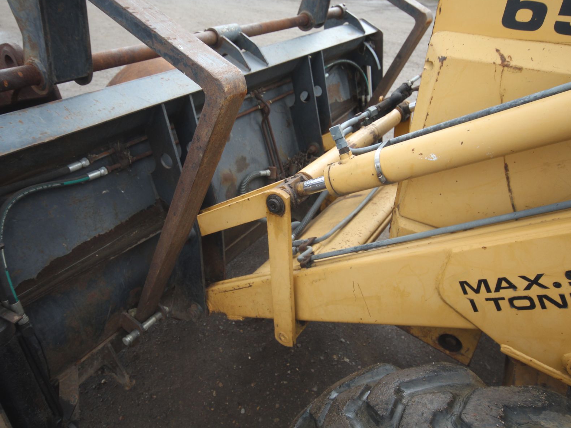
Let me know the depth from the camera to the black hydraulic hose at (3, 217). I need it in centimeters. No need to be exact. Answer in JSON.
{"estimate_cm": 170}

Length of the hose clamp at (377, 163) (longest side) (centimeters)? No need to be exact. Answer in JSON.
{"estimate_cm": 10}

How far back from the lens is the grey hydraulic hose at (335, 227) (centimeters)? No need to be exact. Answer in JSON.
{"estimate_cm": 204}

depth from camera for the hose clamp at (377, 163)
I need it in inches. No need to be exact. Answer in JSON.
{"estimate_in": 57}

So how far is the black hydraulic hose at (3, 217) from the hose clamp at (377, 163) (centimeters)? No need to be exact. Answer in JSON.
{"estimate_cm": 110}

